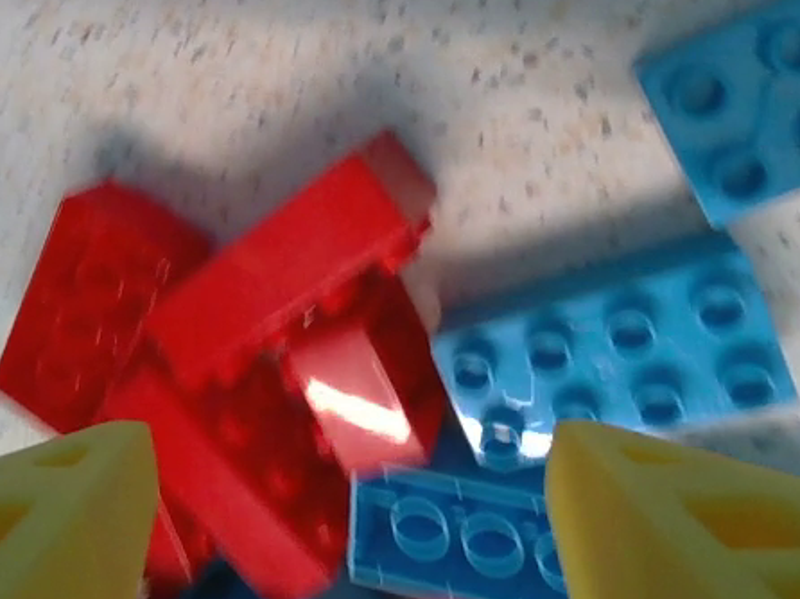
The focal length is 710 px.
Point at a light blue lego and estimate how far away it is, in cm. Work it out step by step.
Position in the image: (653, 339)
Endpoints: (453, 403), (768, 310)
Size in the image = sqrt((768 - 453)**2 + (403 - 310)**2) = 328 px
Real size ~ 6.3 cm
Distance = focal length * real size / size in the image = 710 * 6.3 / 328 = 13.6 cm
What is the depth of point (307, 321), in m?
0.15
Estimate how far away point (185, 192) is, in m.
0.18
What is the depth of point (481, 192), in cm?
15.7
